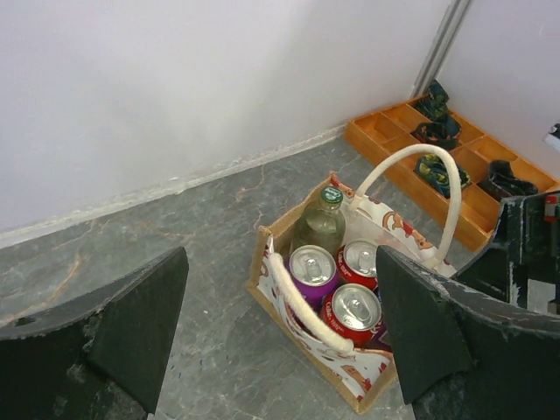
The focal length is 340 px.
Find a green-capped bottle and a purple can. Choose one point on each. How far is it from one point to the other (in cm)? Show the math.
Green-capped bottle: pixel (319, 227), depth ≈ 41.6 cm
Purple can: pixel (311, 267), depth ≈ 39.0 cm
Difference across the image ≈ 4.6 cm
Depth difference = 41.6 - 39.0 = 2.6 cm
Total distance = √(difference across the image² + depth difference²) = √(4.6² + 2.6²) = 5.3 cm
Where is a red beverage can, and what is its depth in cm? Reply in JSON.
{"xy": [356, 255], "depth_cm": 40.9}
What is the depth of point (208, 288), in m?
0.48
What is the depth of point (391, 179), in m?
0.67
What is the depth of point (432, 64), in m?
0.76
